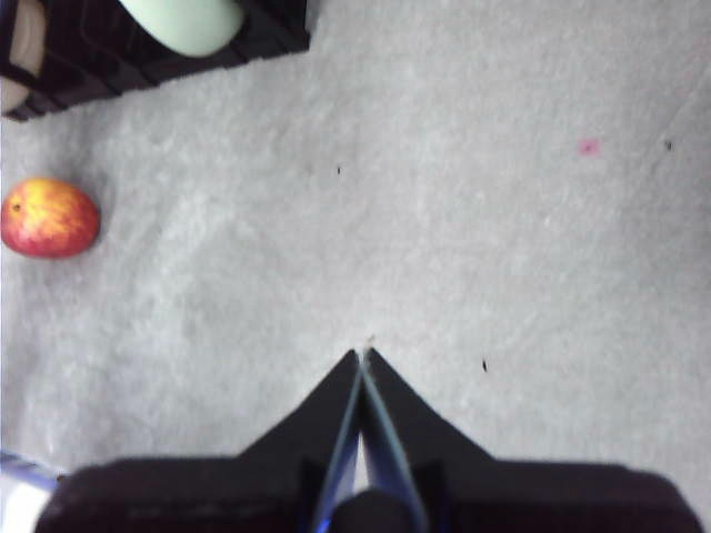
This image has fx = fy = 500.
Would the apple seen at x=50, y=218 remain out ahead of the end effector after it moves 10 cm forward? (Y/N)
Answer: Y
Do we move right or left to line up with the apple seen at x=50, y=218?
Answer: Left.
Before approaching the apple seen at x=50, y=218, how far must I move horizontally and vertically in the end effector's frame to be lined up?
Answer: Left by 26.2 cm, down by 4.4 cm.
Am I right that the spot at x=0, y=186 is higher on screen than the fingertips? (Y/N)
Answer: Y.
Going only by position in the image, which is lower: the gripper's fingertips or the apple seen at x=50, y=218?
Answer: The gripper's fingertips.
